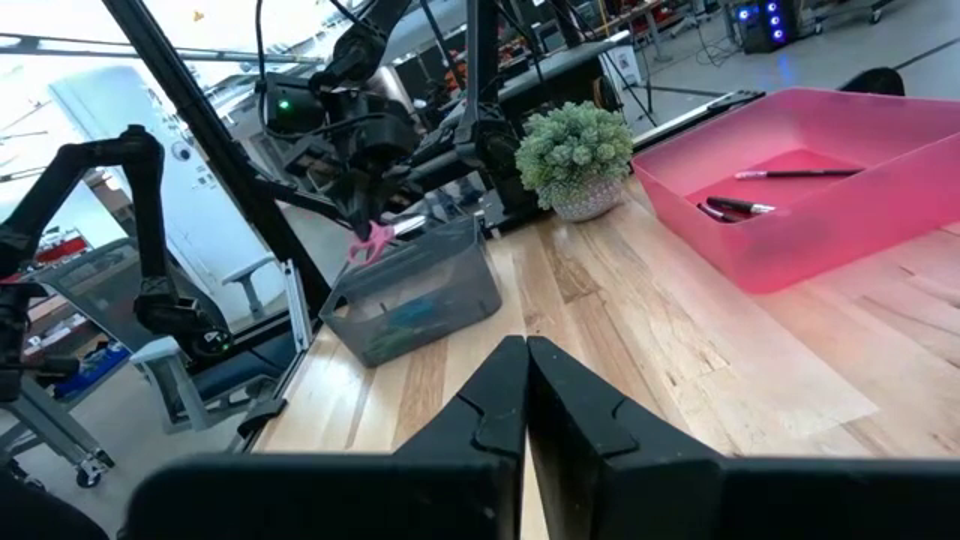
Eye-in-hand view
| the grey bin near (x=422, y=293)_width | 19.1 cm |
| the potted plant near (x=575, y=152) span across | 13.0 cm |
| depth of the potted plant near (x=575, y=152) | 56.4 cm |
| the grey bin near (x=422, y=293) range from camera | 52.7 cm |
